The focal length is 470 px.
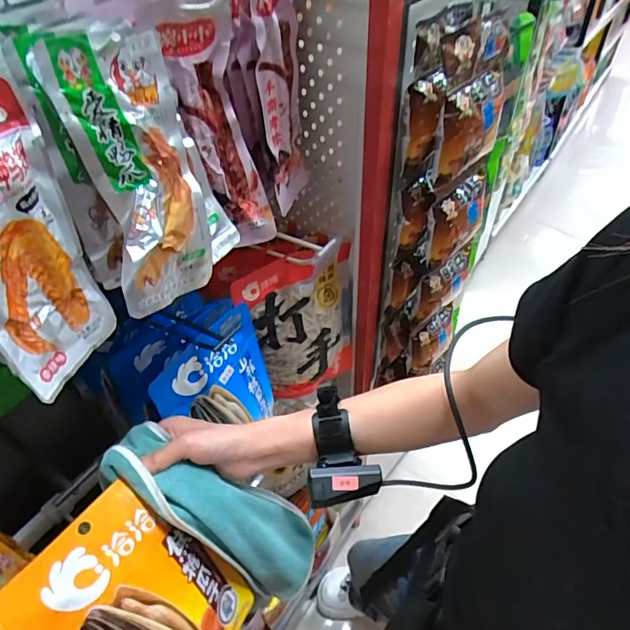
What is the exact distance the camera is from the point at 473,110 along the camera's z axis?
19.56 inches

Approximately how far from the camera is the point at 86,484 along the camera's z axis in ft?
2.304

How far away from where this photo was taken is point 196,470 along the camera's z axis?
1.388ft

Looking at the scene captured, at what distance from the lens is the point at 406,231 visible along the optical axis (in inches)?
24.83

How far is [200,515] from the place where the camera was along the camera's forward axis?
1.341 feet

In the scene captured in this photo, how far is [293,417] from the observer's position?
0.451 m

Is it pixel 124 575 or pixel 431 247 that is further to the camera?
pixel 431 247

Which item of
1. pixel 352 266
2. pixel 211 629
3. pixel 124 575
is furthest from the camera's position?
pixel 352 266

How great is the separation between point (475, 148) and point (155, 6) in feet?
1.152

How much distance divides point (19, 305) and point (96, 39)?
0.593 feet

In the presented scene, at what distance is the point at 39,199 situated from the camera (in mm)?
309

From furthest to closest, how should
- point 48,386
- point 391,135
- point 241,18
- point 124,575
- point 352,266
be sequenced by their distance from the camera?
point 352,266 > point 391,135 > point 241,18 > point 124,575 > point 48,386

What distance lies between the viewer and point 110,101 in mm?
315

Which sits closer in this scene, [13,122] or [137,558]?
[13,122]

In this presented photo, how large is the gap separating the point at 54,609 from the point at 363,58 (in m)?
0.580

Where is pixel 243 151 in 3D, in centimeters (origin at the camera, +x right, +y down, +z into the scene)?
(-7.3, -16.7, 48.1)

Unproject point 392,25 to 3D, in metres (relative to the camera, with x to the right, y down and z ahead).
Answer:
(0.088, -0.325, 0.532)

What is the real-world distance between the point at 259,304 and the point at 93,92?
0.379m

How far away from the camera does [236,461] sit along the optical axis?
1.419 feet

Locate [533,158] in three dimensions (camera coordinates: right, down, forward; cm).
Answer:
(118.0, -84.3, 252.6)

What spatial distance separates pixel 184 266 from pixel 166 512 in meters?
0.214

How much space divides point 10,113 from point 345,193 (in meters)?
0.400

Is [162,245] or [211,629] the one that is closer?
[162,245]
